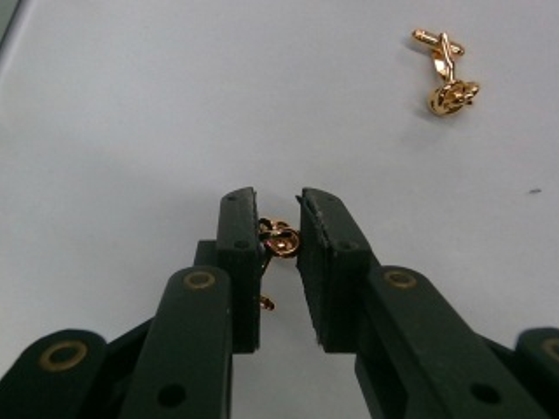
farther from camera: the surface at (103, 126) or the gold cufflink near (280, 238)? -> The surface at (103, 126)
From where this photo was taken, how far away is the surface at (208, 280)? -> 7.0 centimeters
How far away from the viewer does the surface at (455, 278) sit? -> 12.6 centimeters
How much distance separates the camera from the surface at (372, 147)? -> 12.5 centimeters
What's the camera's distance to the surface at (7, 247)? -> 12.4 centimeters
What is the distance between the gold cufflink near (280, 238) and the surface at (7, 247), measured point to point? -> 9.8 centimeters
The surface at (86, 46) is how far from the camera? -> 12.4 centimeters
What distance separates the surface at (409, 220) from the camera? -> 12.5 centimeters
